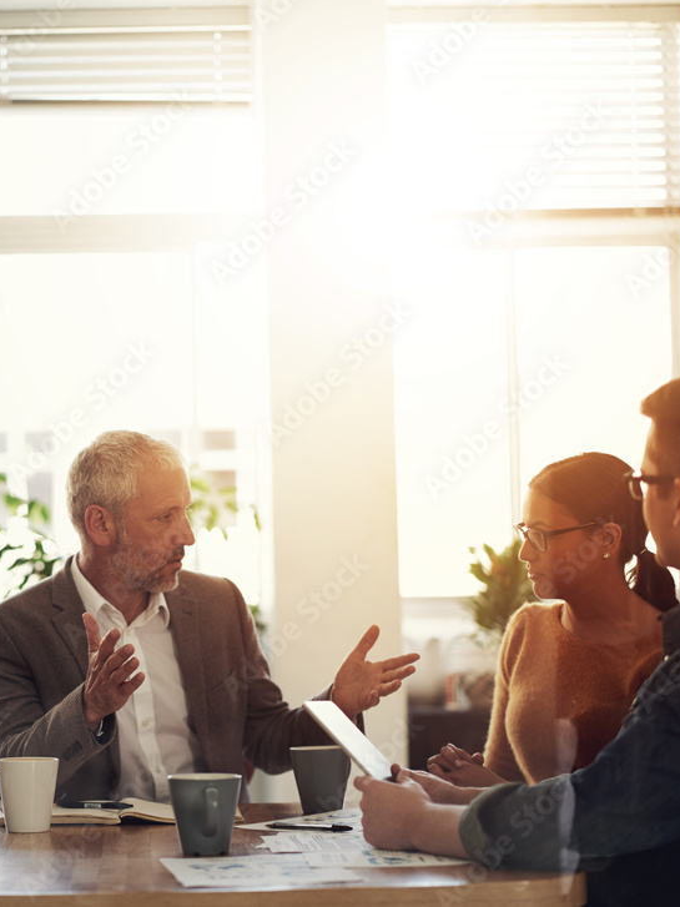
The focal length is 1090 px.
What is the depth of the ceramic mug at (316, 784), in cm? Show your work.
Endpoints: (319, 745), (319, 813)
Real size ≈ 10.5 cm
Size in pixels = 813 − 745 = 68 px
Depth = focal length × real size / size in pixels = 1090 × 10.5 / 68 = 168.3 cm
